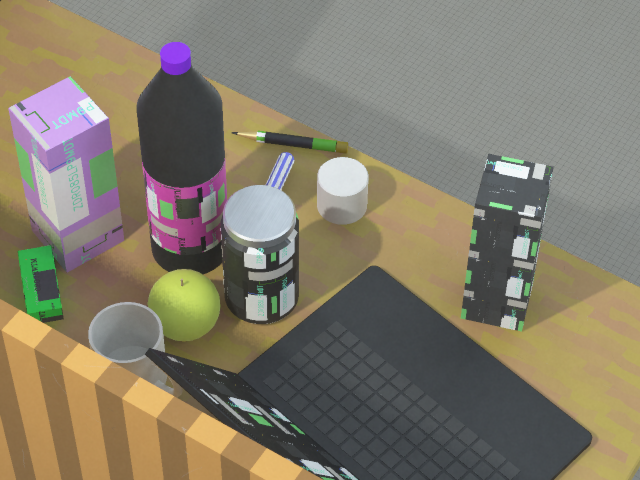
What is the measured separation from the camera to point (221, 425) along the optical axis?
1.15 metres

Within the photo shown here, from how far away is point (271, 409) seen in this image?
1.81 meters

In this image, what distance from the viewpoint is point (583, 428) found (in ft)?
5.99

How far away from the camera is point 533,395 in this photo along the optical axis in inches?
72.86

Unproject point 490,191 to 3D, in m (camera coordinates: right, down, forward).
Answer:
(0.172, -0.049, 1.776)

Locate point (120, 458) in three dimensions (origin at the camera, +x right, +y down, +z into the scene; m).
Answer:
(-0.139, 0.153, 1.230)

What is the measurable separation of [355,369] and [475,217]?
21.7 cm

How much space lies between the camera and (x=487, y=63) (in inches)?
135.09

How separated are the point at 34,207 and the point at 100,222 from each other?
0.07 m

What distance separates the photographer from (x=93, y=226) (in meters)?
1.93

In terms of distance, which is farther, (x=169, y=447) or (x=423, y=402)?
(x=423, y=402)

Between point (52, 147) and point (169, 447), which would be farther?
point (52, 147)

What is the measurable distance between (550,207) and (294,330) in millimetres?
1396

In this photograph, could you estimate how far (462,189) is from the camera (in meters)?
3.23

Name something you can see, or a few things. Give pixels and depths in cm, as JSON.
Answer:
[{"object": "marker", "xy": [296, 141], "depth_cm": 206.5}, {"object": "jar", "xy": [260, 254], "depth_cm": 181.3}]

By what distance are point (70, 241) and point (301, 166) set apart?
298 mm

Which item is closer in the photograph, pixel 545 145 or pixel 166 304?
pixel 166 304

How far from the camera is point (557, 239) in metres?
3.17
